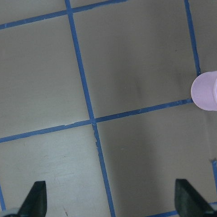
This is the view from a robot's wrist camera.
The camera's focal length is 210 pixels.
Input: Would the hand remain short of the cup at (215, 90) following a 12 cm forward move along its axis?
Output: yep
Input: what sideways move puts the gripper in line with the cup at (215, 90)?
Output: Around 19.3 cm right.
